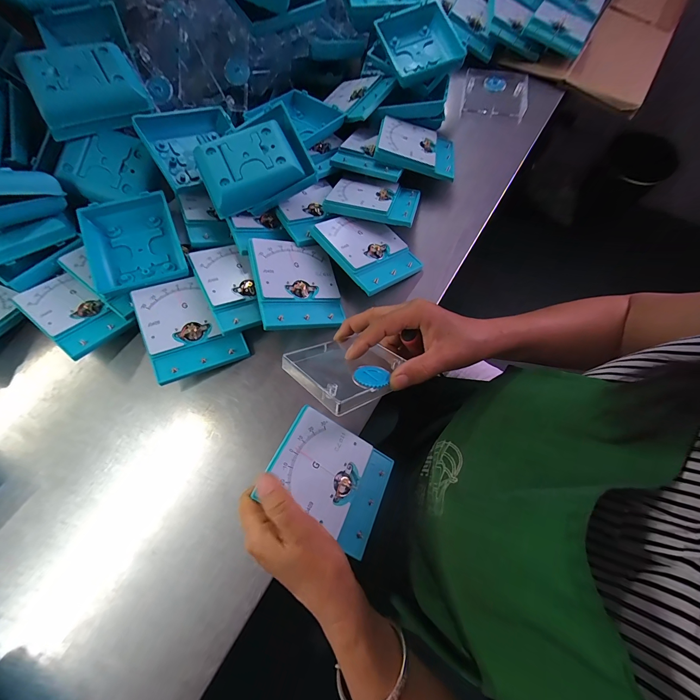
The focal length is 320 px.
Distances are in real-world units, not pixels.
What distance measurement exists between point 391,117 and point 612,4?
53.9 cm

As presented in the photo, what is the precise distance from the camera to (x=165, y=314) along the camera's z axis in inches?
13.76

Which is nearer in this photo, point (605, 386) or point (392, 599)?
point (605, 386)

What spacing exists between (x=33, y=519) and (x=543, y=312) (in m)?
0.566

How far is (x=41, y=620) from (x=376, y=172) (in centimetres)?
59.0

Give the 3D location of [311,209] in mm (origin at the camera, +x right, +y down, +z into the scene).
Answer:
(-49, -181, 407)

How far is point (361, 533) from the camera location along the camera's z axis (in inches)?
11.43

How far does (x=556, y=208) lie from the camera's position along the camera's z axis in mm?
1312

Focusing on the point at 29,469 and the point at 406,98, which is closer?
the point at 29,469

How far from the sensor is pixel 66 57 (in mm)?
357

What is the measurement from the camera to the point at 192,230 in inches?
15.09

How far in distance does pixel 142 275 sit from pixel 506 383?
417 mm

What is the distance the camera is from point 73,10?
384 mm

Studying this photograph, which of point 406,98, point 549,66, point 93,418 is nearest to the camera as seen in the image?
point 93,418

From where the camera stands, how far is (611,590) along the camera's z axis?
161 millimetres

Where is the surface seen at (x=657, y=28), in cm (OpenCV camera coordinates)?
(55.3, -57.8, 56.7)

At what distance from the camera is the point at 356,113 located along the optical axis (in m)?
0.448

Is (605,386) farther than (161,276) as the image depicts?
No

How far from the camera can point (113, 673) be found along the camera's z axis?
0.269m

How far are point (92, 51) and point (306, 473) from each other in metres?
0.535

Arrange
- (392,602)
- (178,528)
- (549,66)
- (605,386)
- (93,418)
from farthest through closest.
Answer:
(549,66), (392,602), (93,418), (178,528), (605,386)

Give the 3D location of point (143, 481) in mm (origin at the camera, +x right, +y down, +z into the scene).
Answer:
(-212, 135, 324)

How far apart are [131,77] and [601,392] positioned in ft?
1.907
